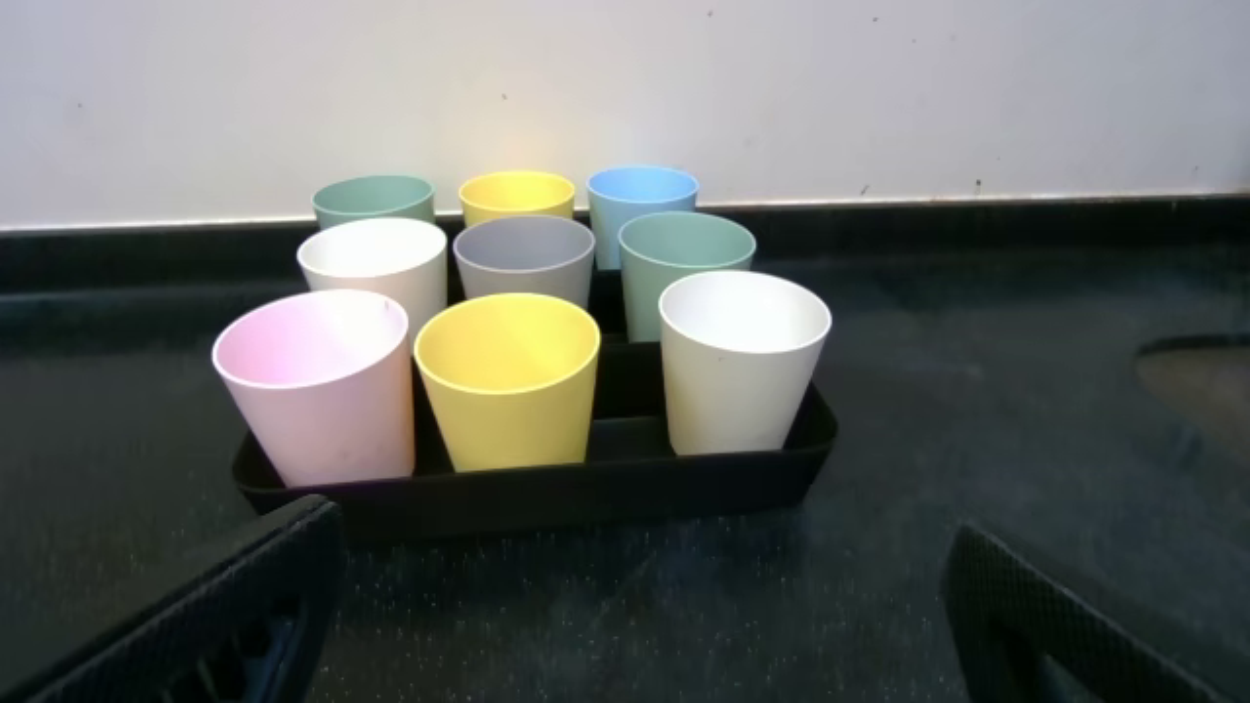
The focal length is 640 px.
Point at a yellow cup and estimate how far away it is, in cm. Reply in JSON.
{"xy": [504, 350], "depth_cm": 30.8}
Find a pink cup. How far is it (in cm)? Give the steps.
Location: (309, 358)
Edges: (306, 294), (323, 482)
Size in pixels = sqrt((323 - 306)^2 + (482 - 294)^2) = 189 px
Actual size ≈ 8.6 cm
Depth = focal length * actual size / size in pixels = 640 * 8.6 / 189 = 29.1 cm
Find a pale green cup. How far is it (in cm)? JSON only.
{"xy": [678, 245], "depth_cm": 39.9}
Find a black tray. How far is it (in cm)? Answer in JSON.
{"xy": [635, 485], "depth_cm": 28.2}
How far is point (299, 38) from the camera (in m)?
0.421
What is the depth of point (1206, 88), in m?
0.525
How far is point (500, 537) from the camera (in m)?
0.289
